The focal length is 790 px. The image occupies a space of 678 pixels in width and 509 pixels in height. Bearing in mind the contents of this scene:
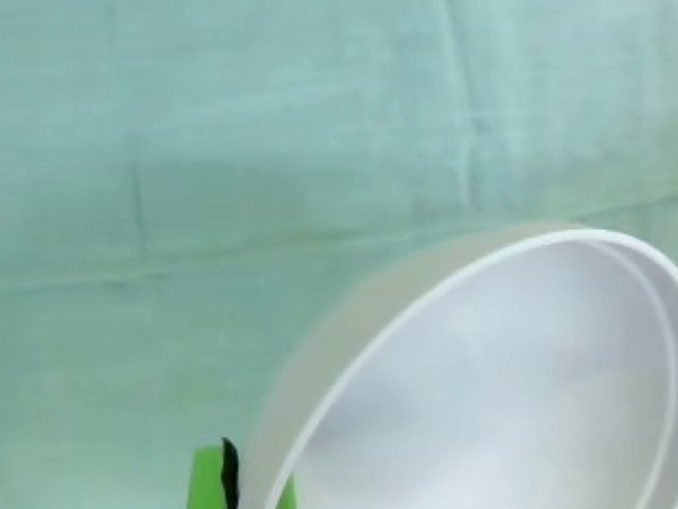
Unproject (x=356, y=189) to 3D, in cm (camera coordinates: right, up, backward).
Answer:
(0.6, 2.2, -26.2)

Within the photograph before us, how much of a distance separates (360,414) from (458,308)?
30 mm

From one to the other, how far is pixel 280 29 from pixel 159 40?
0.04 m

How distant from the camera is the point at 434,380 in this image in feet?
0.55

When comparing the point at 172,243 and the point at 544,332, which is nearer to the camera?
the point at 544,332

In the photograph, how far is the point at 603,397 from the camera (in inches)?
7.09

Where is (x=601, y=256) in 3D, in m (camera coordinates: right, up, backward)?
(0.056, -0.001, -0.162)

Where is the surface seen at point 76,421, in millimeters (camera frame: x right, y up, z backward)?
(-85, -56, -246)

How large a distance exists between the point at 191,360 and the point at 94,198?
6.3cm

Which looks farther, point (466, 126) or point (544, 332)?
point (466, 126)

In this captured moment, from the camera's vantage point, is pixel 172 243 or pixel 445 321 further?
pixel 172 243

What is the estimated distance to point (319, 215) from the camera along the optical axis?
25.9 cm

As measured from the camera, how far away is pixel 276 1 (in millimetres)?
245

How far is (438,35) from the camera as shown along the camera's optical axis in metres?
0.27

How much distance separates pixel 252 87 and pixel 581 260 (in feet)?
0.42

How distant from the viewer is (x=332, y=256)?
26.3cm

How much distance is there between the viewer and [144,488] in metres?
0.26

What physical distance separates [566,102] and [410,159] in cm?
7.4

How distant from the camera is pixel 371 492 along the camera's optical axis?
0.17m

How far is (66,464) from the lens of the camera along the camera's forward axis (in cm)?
24.8

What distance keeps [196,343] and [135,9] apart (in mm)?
109
